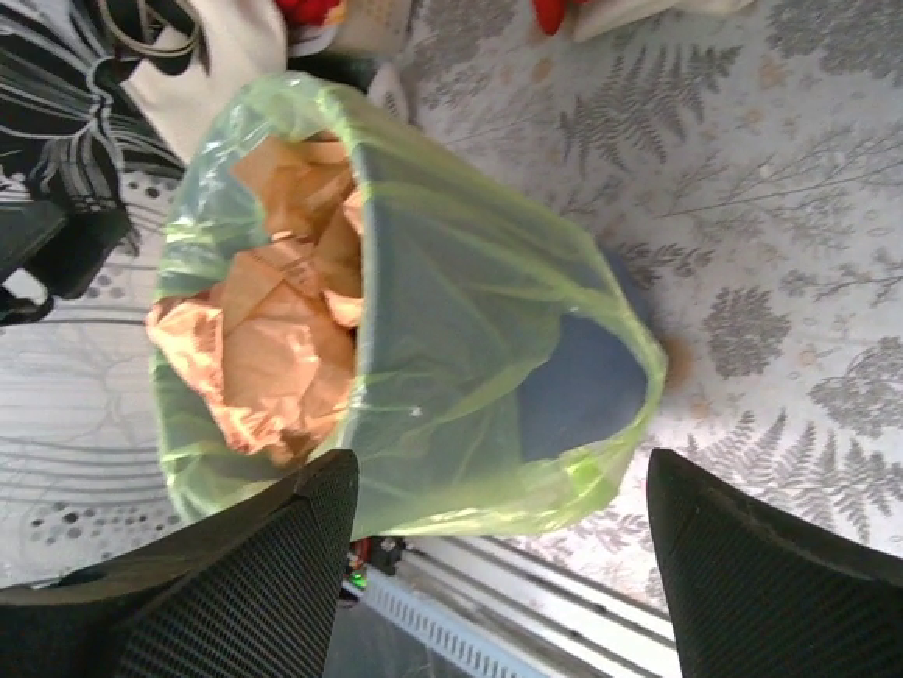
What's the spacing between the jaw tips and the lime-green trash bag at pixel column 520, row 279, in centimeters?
14.5 cm
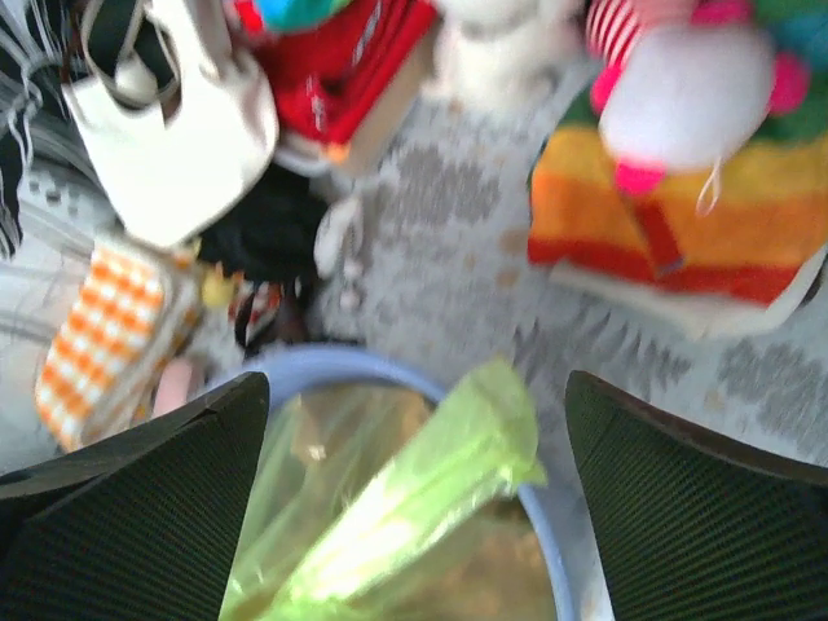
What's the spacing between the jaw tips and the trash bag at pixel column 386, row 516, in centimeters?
6.2 cm
